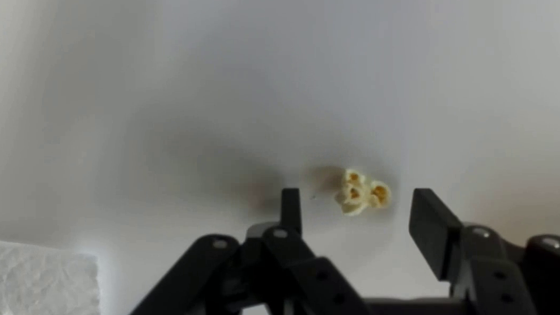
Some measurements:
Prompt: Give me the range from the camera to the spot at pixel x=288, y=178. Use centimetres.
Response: 16.7 cm

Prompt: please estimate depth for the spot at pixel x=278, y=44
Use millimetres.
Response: 151 mm

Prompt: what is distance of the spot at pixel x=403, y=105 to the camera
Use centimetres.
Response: 16.1 cm

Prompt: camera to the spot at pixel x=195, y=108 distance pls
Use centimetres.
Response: 15.6 cm

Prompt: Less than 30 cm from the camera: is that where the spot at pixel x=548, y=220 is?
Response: yes

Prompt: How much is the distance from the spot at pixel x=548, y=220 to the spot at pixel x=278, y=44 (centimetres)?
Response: 15.0 cm

